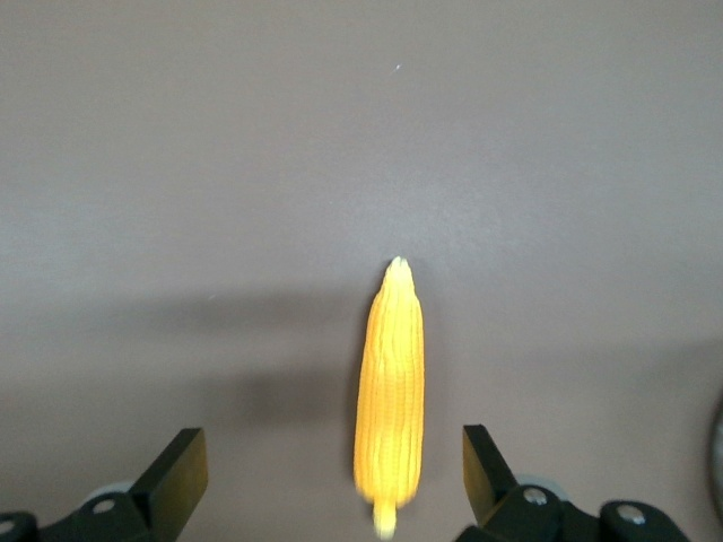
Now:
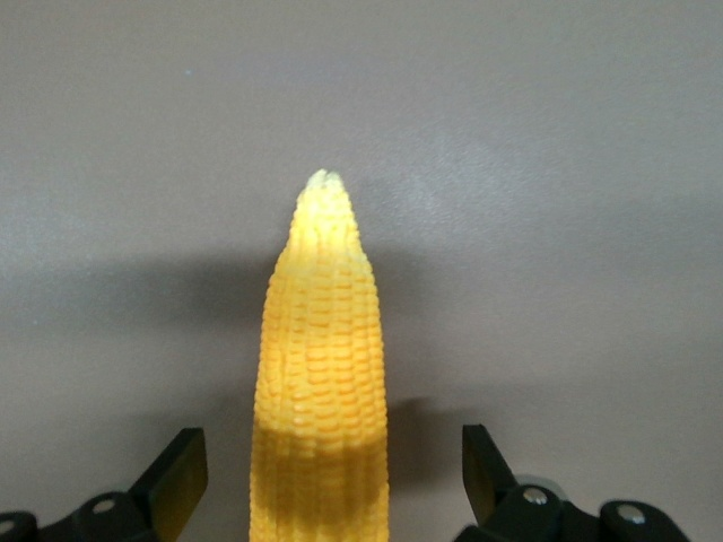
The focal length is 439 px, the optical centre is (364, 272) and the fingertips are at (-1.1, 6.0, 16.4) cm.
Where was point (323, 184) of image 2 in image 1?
[399, 264]
